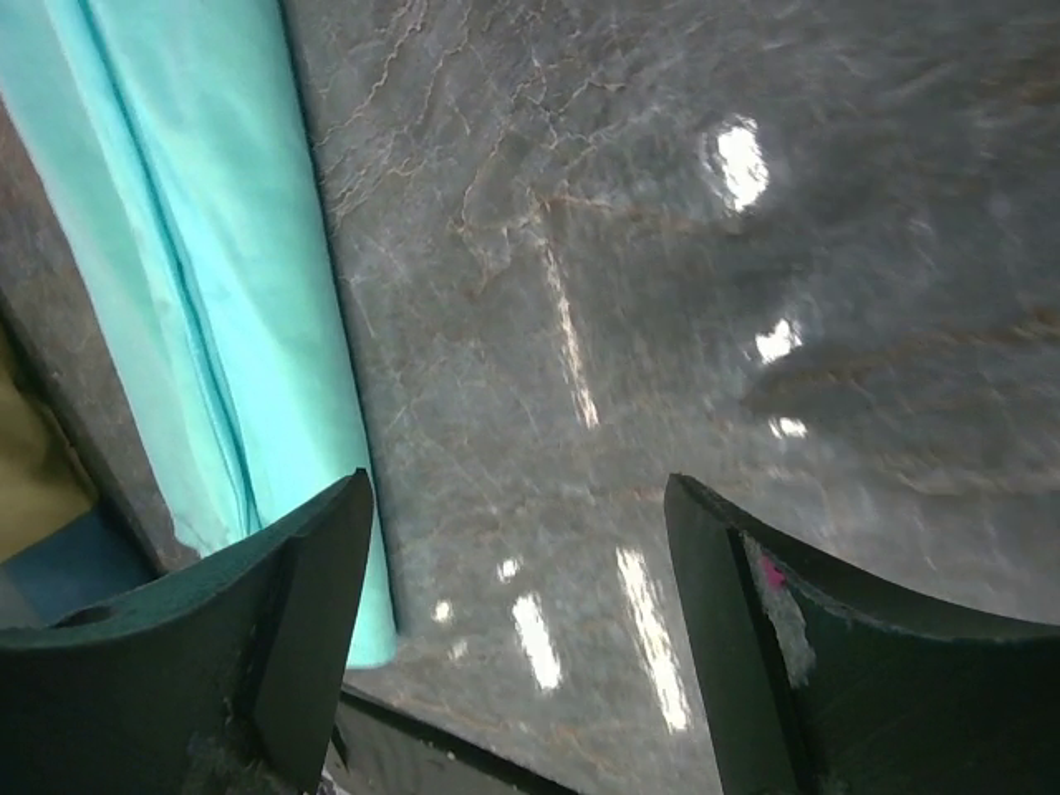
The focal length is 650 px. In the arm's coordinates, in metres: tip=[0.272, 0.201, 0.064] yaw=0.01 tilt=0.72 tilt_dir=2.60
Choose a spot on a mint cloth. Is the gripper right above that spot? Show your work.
Mint cloth: at (156, 115)
Where the gripper would land: (621, 406)
Error right in the image ≈ -0.160 m
Error up in the image ≈ 0.071 m
Image right, in the arm's axes = (cos(yaw), sin(yaw)) = (cos(0.01), sin(0.01)) = (1.000, 0.010)
Image up, in the arm's axes = (-sin(yaw), cos(yaw)) = (-0.010, 1.000)
Move = error right × image right + error up × image up = -0.160 × (1.000, 0.010) + 0.071 × (-0.010, 1.000) = (-0.161, 0.069) m
New position = tip + move = (0.272, 0.201) + (-0.161, 0.069) = (0.111, 0.270) m
Distance to move = √((-0.161)² + 0.069²) = 0.175 m
Lined up (within 0.02 m)? 0.175 ≥ 0.02, so no
